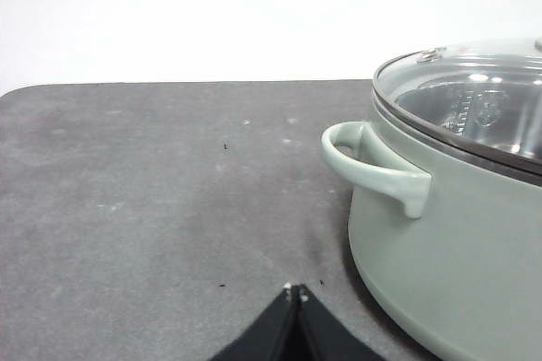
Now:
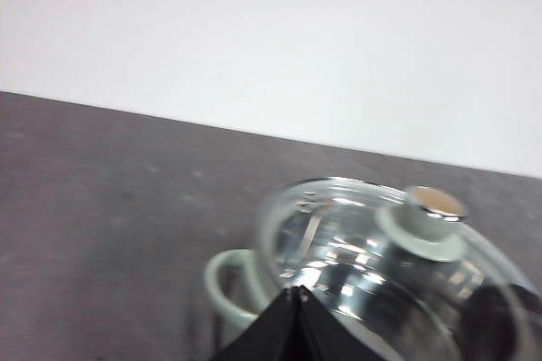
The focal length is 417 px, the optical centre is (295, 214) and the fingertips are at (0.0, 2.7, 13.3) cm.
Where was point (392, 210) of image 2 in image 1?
out of view
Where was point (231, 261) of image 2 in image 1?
[345, 136]
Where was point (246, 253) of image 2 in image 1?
[365, 125]
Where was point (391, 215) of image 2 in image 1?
out of view
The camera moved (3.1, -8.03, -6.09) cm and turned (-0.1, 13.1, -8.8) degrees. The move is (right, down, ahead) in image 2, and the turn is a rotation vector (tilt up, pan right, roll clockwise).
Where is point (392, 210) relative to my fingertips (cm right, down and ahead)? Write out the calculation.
Same point in image 1: out of view, so can't triangulate
Depth by eye ≈ 32.7 cm
Right of the camera = (x − centre x) × depth ÷ focal length = (392 − 295) × 32.7 ÷ 417 = 7.6 cm
Down from the camera = (y − centre y) × depth ÷ focal length = (210 − 214) × 32.7 ÷ 417 = -0.3 cm
Offset = (right, down, depth) − fingertips = (7.6, -0.3, 32.7) − (0.0, 2.7, 13.3) = (7.6, -3.0, 19.4) cm
Would closing now pinch that exact spot? no
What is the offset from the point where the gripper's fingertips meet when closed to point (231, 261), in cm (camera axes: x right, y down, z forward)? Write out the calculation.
Same point in image 1: (345, 136)
Lens distortion: small
Corrected for the turn = (345, 136) rotated by (0.1, -13.1, 8.8) degrees = (261, 137)
Shift in y = 137 − 261 = -124 px
Pixels from centre = 137 − 214 = -77 px
Depth = (focal length × move down − pixels from centre × move ahead) ÷ shift = (417 × (-8.03) − (-77) × (-6.09)) ÷ (-124) = (-3348.51 − 468.93) ÷ (-124) = -3817.44 ÷ (-124) = 30.8 cm
Right of the camera = (x − centre x) × depth ÷ focal length = (231 − 295) × 30.8 ÷ 417 = -4.7 cm
Down from the camera = (y − centre y) × depth ÷ focal length = (261 − 214) × 30.8 ÷ 417 = 3.5 cm
Offset = (right, down, depth) − fingertips = (-4.7, 3.5, 30.8) − (0.0, 2.7, 13.3) = (-4.7, 0.8, 17.5) cm
Would closing now pinch that exact spot? no
